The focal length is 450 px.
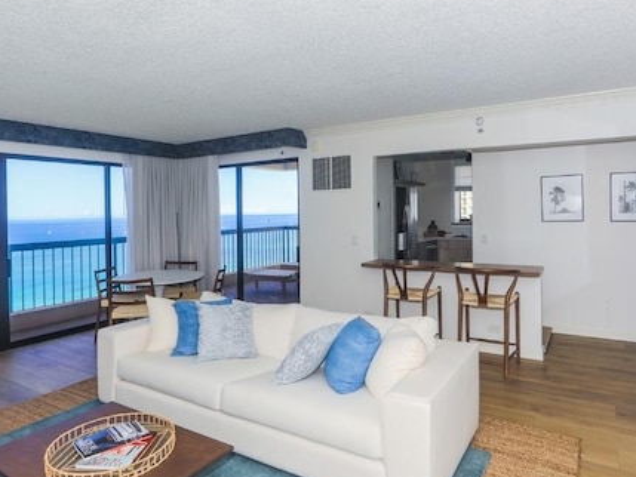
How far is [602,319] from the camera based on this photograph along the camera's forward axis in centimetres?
514

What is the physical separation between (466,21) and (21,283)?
567 cm

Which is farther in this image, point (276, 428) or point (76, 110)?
point (76, 110)

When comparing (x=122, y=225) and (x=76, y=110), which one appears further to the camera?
(x=122, y=225)

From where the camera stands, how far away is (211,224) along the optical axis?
21.6 feet

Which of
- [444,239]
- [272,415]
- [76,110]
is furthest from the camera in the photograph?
[444,239]

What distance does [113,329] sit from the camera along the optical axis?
3.42 m

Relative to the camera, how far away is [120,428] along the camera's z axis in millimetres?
2279

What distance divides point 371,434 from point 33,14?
270 centimetres

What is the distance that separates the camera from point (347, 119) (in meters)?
5.00

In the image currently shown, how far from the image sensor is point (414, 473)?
2.18m

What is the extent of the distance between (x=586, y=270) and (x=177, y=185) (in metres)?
5.52

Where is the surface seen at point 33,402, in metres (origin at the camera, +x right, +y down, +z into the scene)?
(-2.21, 1.27, 3.56)

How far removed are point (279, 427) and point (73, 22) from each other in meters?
2.46

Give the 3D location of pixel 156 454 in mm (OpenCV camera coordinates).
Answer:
(-715, 948, 2053)

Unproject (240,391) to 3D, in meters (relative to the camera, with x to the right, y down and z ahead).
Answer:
(-0.45, 0.89, 2.71)

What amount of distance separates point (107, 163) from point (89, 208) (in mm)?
646

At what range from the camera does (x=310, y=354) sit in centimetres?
278

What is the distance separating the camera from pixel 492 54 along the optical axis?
295 centimetres

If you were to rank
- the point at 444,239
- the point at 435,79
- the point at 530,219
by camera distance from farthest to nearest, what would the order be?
the point at 444,239 > the point at 530,219 > the point at 435,79

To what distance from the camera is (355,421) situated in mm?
2319

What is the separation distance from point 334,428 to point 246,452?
0.66 meters
